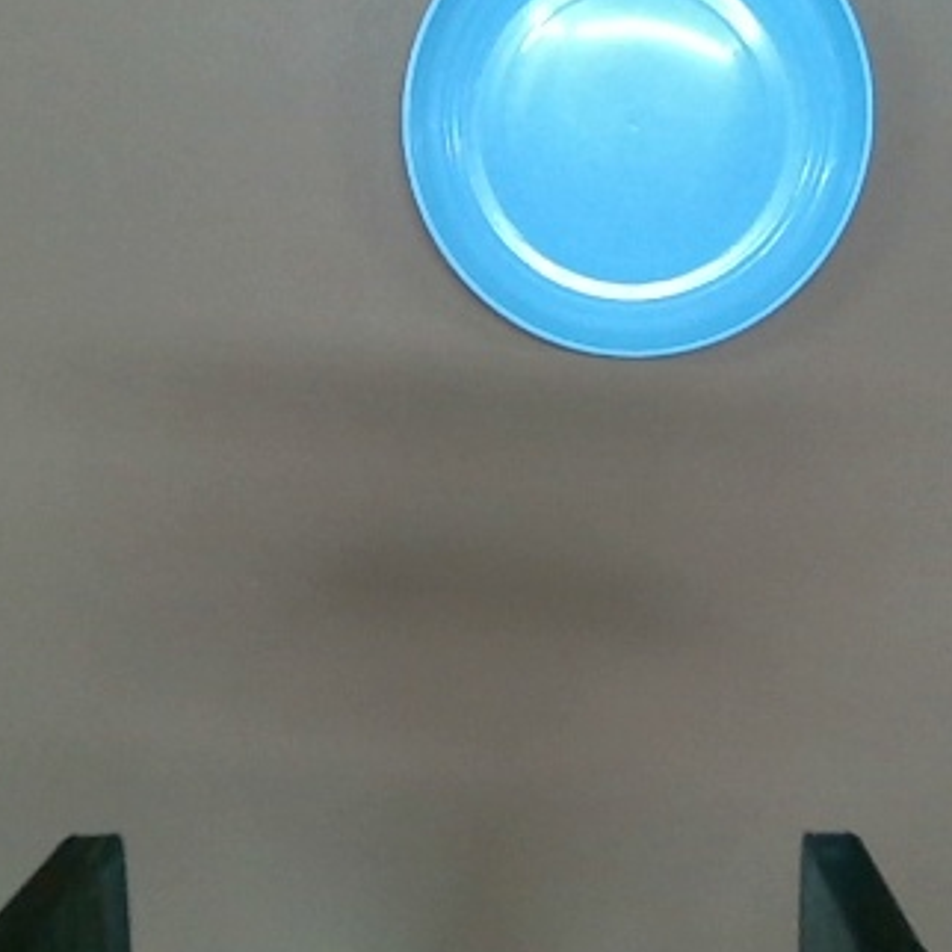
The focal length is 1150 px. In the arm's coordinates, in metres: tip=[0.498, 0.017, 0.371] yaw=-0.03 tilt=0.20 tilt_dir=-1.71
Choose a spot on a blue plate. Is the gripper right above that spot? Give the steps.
Blue plate: pixel (637, 116)
Where the gripper would land: (530, 337)
Gap right in the image ≈ 0.048 m
Gap up in the image ≈ 0.092 m
Image right, in the arm's axes = (cos(yaw), sin(yaw)) = (cos(-0.03), sin(-0.03)) = (1.000, -0.030)
Image up, in the arm's axes = (-sin(yaw), cos(yaw)) = (0.030, 1.000)
Move = gap right · image right + gap up · image up = 0.048 · (1.000, -0.030) + 0.092 · (0.030, 1.000) = (0.051, 0.091) m
Target = tip + move = (0.498, 0.017) + (0.051, 0.091) = (0.549, 0.108) m
Length of the move = √(0.051² + 0.091²) = 0.104 m
Lined up (within 0.02 m)? 0.104 ≥ 0.02, so no
